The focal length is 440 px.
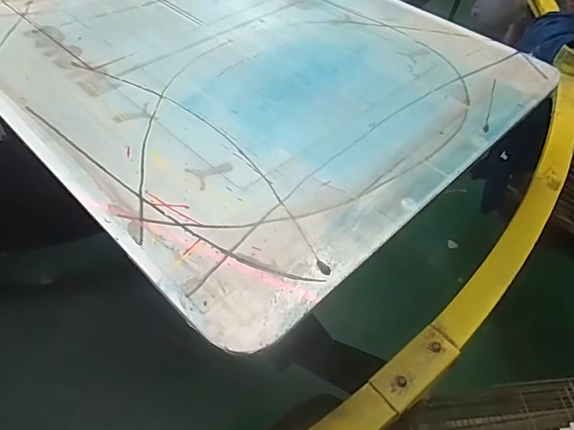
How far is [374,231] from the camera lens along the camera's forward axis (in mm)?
403

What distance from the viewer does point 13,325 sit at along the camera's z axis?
4.655ft

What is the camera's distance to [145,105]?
509 millimetres

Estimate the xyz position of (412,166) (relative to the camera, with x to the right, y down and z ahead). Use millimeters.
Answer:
(133, -51, 462)

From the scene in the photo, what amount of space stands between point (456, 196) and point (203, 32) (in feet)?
3.56

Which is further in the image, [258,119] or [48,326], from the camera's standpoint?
[48,326]

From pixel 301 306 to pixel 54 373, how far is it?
4.634ft

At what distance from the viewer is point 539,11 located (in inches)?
41.41

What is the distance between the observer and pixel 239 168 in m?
0.45

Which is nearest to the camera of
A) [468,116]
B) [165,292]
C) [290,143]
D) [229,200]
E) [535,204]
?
[165,292]

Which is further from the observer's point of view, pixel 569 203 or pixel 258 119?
pixel 569 203

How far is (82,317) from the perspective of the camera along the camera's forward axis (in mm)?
1487

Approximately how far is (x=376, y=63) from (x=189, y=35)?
0.27 metres

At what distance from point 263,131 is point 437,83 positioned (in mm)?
247

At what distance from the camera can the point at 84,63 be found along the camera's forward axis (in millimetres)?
568

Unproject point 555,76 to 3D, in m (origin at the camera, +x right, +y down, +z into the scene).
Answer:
(0.364, -0.188, 0.596)

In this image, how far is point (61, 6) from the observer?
0.66 metres

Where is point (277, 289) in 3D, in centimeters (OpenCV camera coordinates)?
(-0.8, 6.1, 36.0)

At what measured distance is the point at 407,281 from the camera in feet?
4.80

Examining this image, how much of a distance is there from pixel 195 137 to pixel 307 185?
5.39 inches

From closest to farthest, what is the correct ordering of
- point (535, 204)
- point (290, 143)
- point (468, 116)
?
point (290, 143)
point (468, 116)
point (535, 204)

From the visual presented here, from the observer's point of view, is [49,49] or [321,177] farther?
[49,49]

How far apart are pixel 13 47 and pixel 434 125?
1.801 ft
